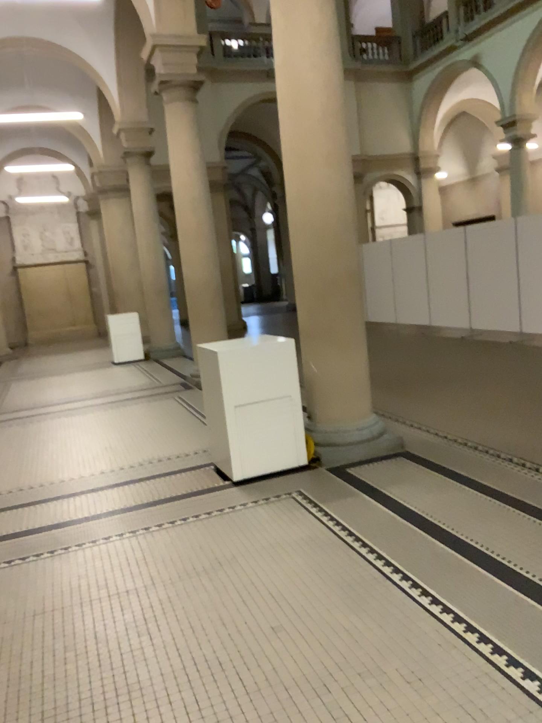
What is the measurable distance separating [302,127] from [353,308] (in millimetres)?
1394

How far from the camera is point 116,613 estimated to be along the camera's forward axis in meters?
2.83

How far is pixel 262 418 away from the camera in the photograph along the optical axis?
4.44 m

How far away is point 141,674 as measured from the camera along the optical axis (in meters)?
2.35

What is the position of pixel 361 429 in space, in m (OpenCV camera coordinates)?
(0.71, 0.55, 4.79)

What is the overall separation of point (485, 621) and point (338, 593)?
65cm

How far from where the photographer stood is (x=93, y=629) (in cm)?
270

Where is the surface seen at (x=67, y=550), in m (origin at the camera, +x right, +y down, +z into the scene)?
(-1.21, 1.14, 3.59)

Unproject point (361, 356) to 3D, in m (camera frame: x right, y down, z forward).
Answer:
(0.71, -0.03, 4.80)

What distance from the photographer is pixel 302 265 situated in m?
4.60

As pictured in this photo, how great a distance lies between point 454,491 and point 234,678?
6.78ft

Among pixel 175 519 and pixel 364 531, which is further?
pixel 175 519

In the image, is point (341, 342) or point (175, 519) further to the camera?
point (341, 342)

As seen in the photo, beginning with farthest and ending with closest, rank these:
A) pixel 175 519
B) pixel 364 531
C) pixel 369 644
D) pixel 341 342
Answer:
pixel 341 342 → pixel 175 519 → pixel 364 531 → pixel 369 644

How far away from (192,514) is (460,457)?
1.96 m

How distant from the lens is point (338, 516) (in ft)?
11.8

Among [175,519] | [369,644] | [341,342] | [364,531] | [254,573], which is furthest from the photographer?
[341,342]

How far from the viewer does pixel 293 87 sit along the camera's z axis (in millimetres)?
4410

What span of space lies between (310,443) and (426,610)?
2231 millimetres

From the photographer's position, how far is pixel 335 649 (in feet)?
7.76

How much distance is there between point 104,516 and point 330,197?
2.77 metres

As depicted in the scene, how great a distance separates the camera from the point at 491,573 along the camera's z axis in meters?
2.78
